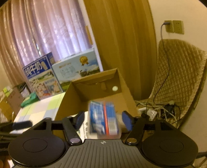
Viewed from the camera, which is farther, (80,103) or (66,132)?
(80,103)

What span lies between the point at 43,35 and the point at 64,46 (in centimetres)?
42.5

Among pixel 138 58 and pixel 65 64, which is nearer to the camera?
pixel 65 64

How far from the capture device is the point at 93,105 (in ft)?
0.46

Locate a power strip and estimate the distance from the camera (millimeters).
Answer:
(152, 113), 635 millimeters

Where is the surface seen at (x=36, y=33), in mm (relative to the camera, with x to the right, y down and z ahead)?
(-1050, -882, 1069)

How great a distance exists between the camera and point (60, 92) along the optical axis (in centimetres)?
62.1

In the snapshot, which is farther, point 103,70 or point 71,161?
point 103,70

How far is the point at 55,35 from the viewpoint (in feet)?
3.89

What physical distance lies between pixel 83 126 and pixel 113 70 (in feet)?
0.84

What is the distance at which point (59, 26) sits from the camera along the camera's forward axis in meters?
1.12

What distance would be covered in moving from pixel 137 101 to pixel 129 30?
598 mm

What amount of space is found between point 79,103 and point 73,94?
67 millimetres

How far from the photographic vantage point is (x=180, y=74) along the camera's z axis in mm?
456

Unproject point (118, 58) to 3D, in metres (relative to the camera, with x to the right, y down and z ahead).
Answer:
(0.115, -0.231, 0.702)

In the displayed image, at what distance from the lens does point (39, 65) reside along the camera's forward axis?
1.626ft

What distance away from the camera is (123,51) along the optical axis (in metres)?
0.68

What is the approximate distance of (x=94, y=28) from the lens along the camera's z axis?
22.22 inches
